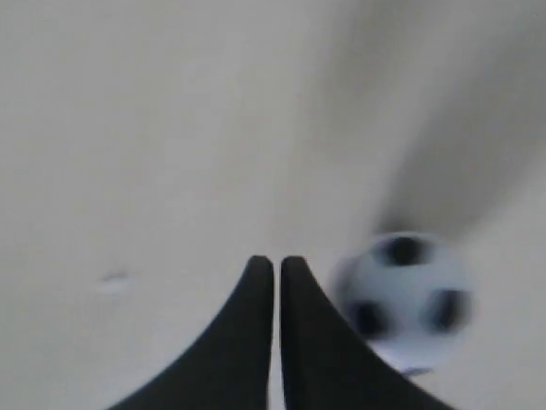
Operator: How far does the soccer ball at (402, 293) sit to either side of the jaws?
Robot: Laterally, the soccer ball at (402, 293) lies away from the gripper tips by 2.6 centimeters to the right.
